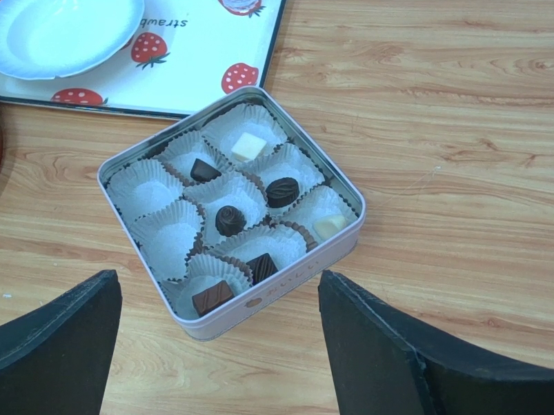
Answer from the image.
Q: Which direction, right or left, gets the empty paper cup over to the part-filled square tin at column 272, row 286?
A: right
Q: If someone slid the part-filled square tin at column 272, row 286 over to the empty paper cup, would it travel up or down in the frame?
A: up
